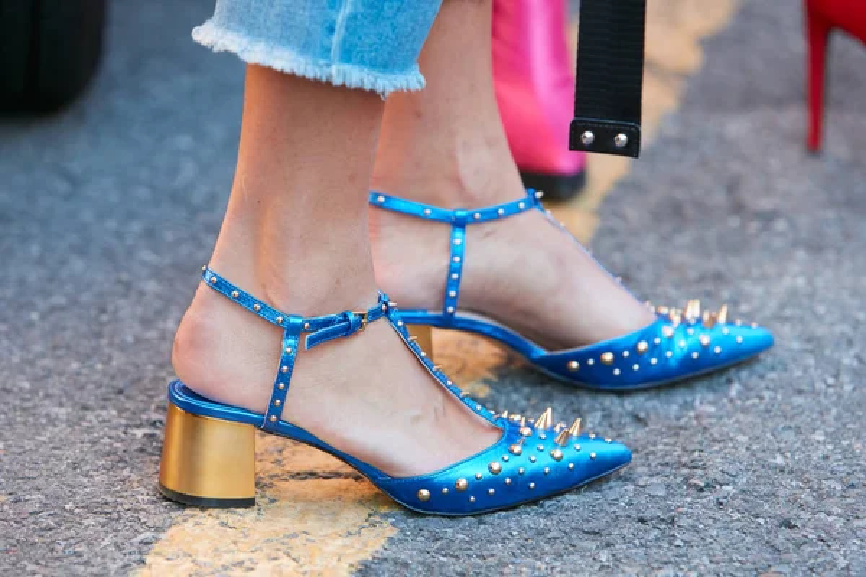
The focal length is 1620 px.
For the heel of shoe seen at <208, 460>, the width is 5.2 centimetres.
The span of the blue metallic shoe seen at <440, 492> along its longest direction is 25.1 centimetres.
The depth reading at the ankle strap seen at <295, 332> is 85.8 centimetres.
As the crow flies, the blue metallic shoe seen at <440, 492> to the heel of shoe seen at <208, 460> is 12.7 centimetres.
